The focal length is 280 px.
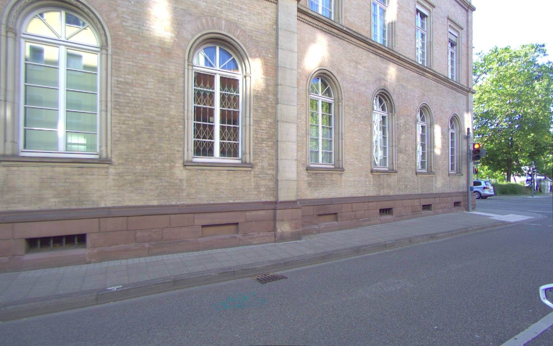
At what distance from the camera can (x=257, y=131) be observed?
22.1 feet

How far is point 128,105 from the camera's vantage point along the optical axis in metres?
5.48

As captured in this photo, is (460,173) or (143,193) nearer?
(143,193)

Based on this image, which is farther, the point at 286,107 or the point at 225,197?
the point at 286,107

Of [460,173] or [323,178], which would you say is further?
[460,173]

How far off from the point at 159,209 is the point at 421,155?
1132 centimetres

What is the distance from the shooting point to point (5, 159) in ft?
15.1

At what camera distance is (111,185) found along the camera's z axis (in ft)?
17.4

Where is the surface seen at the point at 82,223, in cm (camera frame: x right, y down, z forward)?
(-350, 83, 507)

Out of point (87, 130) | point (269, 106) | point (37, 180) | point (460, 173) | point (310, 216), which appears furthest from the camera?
point (460, 173)

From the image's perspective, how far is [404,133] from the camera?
435 inches

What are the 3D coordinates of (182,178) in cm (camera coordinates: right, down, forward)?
(-201, 8, 595)

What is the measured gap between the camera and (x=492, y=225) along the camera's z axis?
9.91m

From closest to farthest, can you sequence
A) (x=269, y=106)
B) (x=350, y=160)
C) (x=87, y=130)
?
(x=87, y=130), (x=269, y=106), (x=350, y=160)

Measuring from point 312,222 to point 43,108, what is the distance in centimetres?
646

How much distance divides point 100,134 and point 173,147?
129cm

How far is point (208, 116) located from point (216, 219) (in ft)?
7.59

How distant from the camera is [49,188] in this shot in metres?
4.91

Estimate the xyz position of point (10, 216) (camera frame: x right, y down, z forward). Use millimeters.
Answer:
(-4347, 649, 4591)

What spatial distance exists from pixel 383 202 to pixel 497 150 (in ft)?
141

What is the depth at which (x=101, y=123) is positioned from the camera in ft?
17.2

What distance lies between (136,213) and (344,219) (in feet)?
18.9

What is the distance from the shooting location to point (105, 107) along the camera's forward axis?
5278 millimetres
